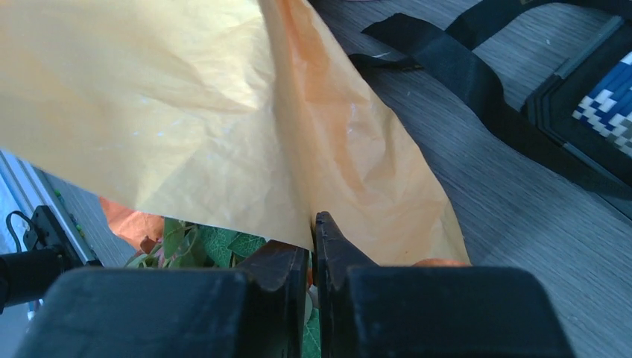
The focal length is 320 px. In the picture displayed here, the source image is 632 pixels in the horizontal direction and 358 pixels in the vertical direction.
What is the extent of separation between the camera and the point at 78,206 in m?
0.428

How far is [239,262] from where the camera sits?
0.262 m

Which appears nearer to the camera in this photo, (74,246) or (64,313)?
(64,313)

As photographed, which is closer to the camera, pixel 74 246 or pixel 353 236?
pixel 353 236

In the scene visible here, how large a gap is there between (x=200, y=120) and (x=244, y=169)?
3.7cm

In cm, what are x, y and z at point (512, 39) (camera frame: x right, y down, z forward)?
(12.7, -9.2, 20.9)

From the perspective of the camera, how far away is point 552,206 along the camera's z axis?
0.640ft

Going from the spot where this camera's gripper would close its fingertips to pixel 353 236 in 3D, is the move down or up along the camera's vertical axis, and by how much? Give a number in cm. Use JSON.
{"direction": "down", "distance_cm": 2.0}

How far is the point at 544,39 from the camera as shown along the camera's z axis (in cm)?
20.1

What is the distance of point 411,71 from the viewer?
0.237 meters

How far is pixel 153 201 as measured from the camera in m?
0.137

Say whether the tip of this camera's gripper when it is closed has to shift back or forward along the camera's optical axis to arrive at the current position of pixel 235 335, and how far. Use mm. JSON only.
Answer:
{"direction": "back", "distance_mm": 116}

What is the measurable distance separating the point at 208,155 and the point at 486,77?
164mm

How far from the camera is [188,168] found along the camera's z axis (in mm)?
143

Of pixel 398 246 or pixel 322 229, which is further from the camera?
pixel 398 246

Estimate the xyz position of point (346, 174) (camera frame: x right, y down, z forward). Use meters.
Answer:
(0.020, -0.003, 0.225)

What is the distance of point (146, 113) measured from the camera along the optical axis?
0.156m

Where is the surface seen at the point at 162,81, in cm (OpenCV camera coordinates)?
(-8.0, -5.0, 16.4)

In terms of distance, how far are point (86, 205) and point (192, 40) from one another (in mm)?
361

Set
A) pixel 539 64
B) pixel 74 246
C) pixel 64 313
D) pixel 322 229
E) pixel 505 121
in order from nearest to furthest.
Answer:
pixel 64 313, pixel 322 229, pixel 505 121, pixel 539 64, pixel 74 246

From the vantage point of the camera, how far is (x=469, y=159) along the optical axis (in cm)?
21.7

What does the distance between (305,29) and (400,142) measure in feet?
0.333

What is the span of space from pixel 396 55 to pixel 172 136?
0.173 metres

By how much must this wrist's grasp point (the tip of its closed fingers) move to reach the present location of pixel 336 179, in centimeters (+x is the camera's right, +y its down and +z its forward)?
(1.6, -1.7, 7.3)

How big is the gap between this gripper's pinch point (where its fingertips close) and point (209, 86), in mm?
82

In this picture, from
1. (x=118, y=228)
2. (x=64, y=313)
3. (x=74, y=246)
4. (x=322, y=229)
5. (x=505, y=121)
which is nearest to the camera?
(x=64, y=313)

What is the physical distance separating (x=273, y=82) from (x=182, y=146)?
0.052 metres
